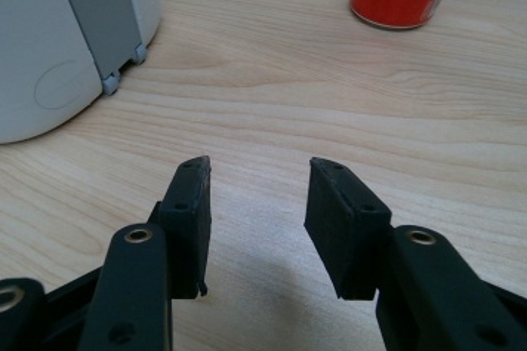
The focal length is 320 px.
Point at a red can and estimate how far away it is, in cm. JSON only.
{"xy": [393, 9], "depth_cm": 19.9}
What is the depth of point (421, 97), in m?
0.176
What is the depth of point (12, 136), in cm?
15.4
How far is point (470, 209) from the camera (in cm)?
13.8
